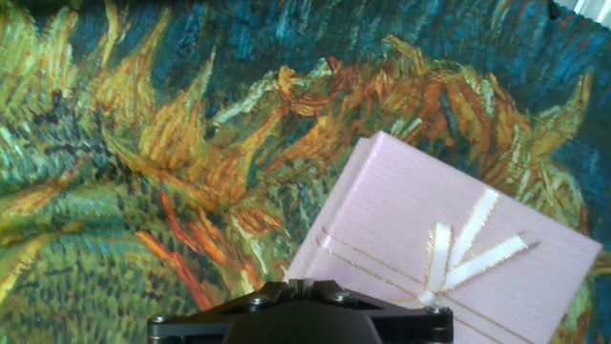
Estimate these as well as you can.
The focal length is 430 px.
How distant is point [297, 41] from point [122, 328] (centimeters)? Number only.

24.4

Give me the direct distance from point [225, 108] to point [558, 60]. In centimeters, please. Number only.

26.9

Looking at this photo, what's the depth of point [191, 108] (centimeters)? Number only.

30.7

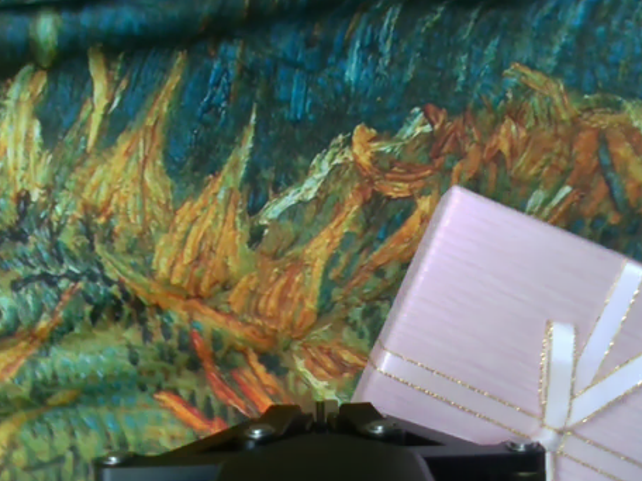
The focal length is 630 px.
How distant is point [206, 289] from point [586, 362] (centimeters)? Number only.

16.6

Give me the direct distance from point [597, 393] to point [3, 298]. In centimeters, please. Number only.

25.3

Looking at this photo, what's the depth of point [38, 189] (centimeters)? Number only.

28.5

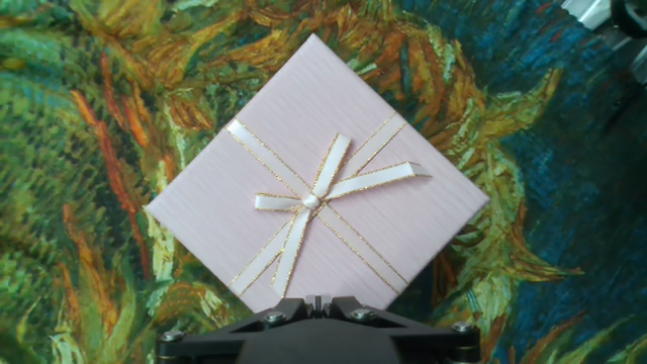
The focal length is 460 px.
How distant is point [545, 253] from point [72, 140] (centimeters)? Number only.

38.2

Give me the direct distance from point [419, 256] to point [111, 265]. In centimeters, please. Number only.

22.7

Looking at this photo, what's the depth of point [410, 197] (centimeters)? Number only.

29.1

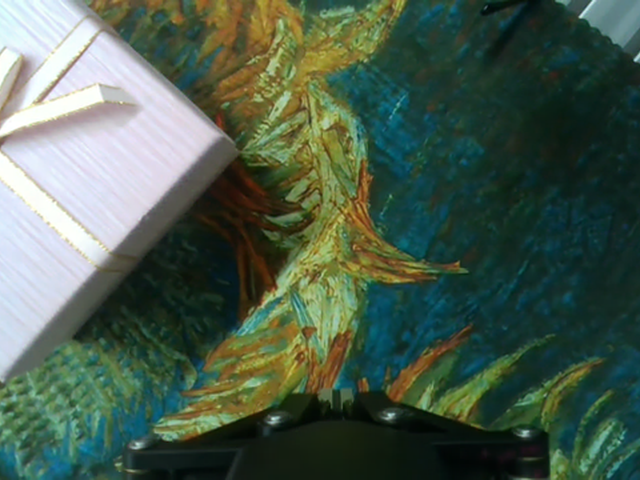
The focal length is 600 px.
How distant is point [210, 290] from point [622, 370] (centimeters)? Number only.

24.0

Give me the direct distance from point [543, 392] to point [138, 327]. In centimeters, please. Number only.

23.5

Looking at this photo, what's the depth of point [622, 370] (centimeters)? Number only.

34.1

